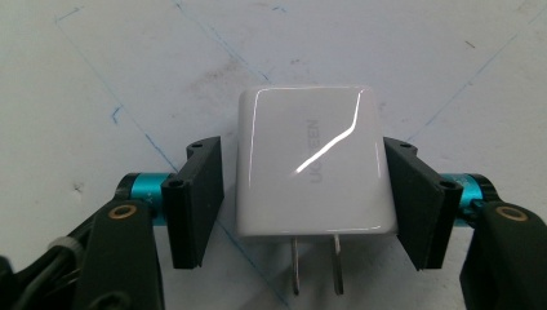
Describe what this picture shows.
A glossy white wall charger sits between two black gripper fingers above a pale surface marked with blue lines.
how far the spot at pixel 290,286 from the charger @ 314,162
Report lengths in cm. Leave out the unit.
4.6
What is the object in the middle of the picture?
It is a white plug-in wall charger with two metal prongs.
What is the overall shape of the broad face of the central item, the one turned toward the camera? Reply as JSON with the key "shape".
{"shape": "square with rounded corners"}
Could you estimate how far the charger @ 314,162 is from the camera, in cm? Leave out the unit.
8.0
